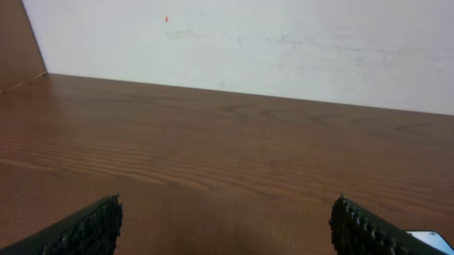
how much to move the arm left or right and up or down so it lines up with the phone
Measure in millimeters. Roughly is fine. Don't use digits. two hundred thirty-seven millimetres right / one hundred sixty-one millimetres down
If the end effector travels 200 millimetres straight along where it's pointed, does it stop short of the phone? no
